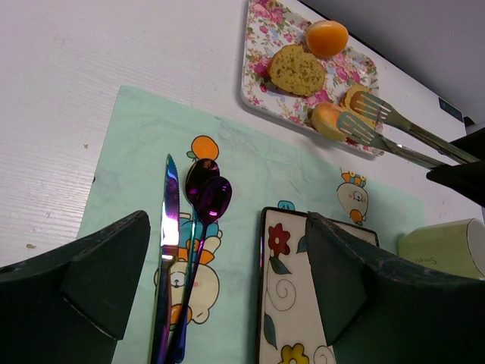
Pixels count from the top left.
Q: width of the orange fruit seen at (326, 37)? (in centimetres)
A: 7cm.
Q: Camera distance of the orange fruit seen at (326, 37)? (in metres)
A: 0.48m.
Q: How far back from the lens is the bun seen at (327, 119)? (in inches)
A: 17in.
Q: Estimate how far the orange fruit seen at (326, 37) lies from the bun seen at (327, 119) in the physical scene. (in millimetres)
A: 156mm.
